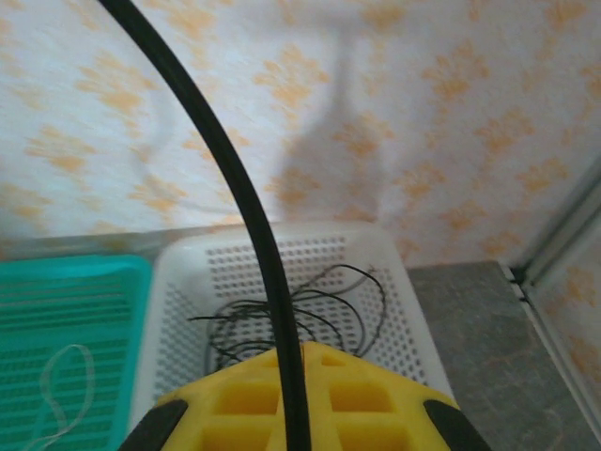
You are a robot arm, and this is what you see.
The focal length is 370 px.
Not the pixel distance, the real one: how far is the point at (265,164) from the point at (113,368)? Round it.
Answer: 29 cm
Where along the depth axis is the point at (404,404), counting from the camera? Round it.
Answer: 6 cm
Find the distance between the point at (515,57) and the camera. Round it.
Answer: 31 cm
